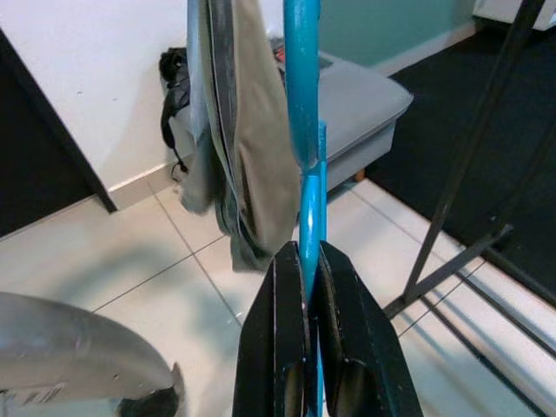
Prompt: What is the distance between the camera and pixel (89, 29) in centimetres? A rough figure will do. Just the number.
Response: 89

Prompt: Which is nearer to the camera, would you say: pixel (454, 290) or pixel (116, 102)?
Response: pixel (454, 290)

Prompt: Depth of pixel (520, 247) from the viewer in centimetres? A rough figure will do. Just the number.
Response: 93

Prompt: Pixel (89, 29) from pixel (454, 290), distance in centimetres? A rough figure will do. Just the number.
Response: 115

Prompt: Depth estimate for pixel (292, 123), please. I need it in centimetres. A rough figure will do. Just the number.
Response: 9

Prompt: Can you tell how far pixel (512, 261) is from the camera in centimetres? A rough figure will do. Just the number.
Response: 90

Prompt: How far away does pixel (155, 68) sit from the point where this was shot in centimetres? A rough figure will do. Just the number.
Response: 103

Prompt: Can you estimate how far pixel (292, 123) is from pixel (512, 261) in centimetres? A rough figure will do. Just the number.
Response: 103

